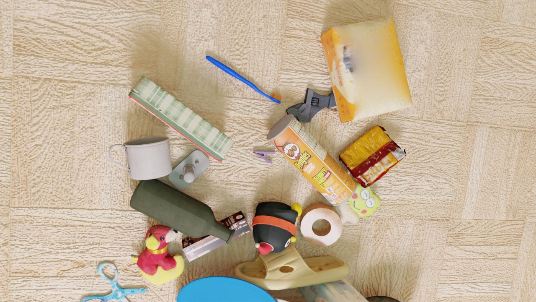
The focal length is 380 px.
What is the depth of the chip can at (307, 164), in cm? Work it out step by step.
Edges: (275, 123), (349, 197)
Real span across the line of sight ≈ 22.6 cm
Span in pixels = sqrt((349 - 275)^2 + (197 - 123)^2) = 105 px
Distance from the camera = focal length * real span / span in pixels = 380 * 22.6 / 105 = 81.8 cm
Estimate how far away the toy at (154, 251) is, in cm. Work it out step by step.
Edges: (157, 224), (157, 285)
Real span across the line of sight ≈ 12.4 cm
Span in pixels = 285 - 224 = 61 px
Distance from the camera = focal length * real span / span in pixels = 380 * 12.4 / 61 = 77.2 cm
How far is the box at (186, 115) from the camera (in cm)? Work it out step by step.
Edges: (135, 85), (227, 152)
Real span across the line of sight ≈ 21.7 cm
Span in pixels = sqrt((227 - 135)^2 + (152 - 85)^2) = 114 px
Distance from the camera = focal length * real span / span in pixels = 380 * 21.7 / 114 = 72.3 cm
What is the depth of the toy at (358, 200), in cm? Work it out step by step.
Edges: (371, 188), (342, 222)
Real span across the line of sight ≈ 10.3 cm
Span in pixels = sqrt((371 - 342)^2 + (222 - 188)^2) = 45 px
Distance from the camera = focal length * real span / span in pixels = 380 * 10.3 / 45 = 87.0 cm
